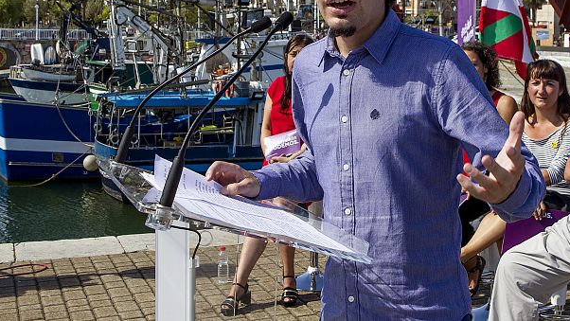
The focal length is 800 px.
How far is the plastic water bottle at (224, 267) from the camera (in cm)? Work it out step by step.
Opposite edges: (223, 245), (223, 284)
Actual span ≈ 12.6 cm
Span in the image = 284 − 245 = 39 px
Depth = focal length × actual span ÷ span in the image = 800 × 12.6 ÷ 39 = 258.5 cm
